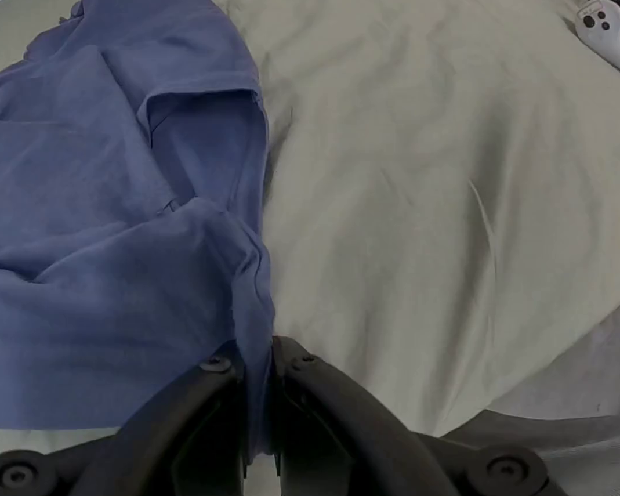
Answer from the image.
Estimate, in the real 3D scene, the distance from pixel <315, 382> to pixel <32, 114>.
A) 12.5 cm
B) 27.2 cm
B) 27.2 cm
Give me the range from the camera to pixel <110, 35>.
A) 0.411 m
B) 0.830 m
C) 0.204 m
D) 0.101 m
C) 0.204 m
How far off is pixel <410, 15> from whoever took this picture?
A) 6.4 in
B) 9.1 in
B) 9.1 in
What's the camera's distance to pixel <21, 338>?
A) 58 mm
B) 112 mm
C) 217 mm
B) 112 mm
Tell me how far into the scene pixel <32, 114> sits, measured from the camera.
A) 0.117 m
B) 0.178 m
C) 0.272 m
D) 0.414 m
B) 0.178 m
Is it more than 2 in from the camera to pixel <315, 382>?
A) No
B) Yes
B) Yes
